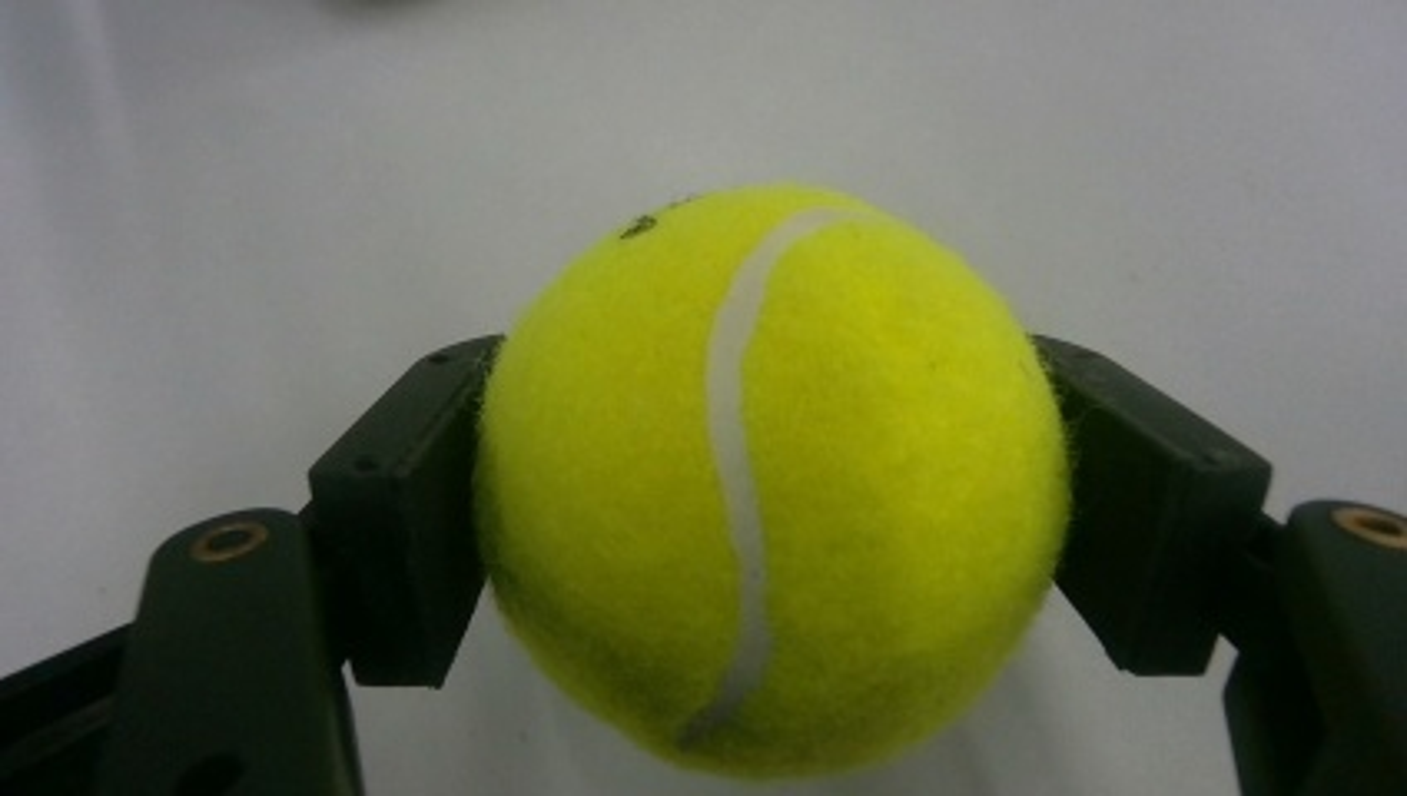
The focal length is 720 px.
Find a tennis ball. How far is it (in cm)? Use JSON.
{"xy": [774, 489], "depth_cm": 6.4}
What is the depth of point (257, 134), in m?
0.146
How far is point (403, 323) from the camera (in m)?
0.136
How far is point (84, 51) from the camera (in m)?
0.153
